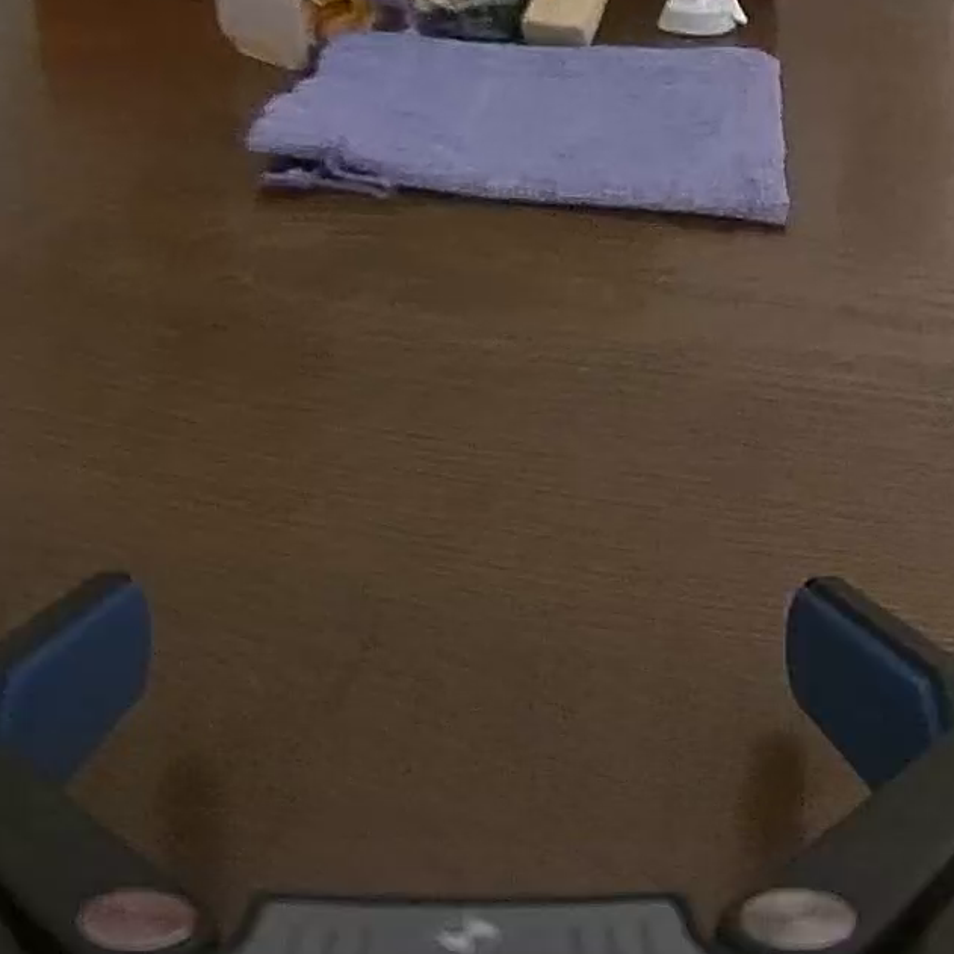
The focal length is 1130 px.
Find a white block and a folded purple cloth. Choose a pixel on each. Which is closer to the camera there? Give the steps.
White block: pixel (269, 2), depth ≈ 35.4 cm
Folded purple cloth: pixel (546, 135), depth ≈ 30.8 cm
Compare the depths: 30.8 < 35.4
Closer: folded purple cloth
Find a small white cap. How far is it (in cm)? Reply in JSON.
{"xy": [697, 14], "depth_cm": 37.2}
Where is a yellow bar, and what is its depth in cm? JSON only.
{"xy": [564, 6], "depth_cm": 36.1}
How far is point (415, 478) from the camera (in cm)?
21.3
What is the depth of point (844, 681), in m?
0.115
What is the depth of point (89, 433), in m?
0.225
